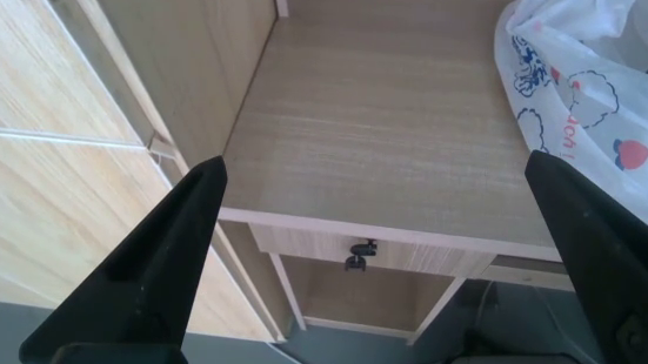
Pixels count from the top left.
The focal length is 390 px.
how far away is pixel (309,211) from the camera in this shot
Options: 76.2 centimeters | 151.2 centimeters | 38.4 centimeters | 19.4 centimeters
38.4 centimeters

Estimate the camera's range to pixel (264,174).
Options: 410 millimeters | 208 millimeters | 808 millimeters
410 millimeters

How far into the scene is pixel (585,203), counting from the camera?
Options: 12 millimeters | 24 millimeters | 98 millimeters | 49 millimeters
98 millimeters

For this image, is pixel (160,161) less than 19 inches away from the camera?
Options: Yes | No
Yes

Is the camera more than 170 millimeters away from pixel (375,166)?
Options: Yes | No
Yes

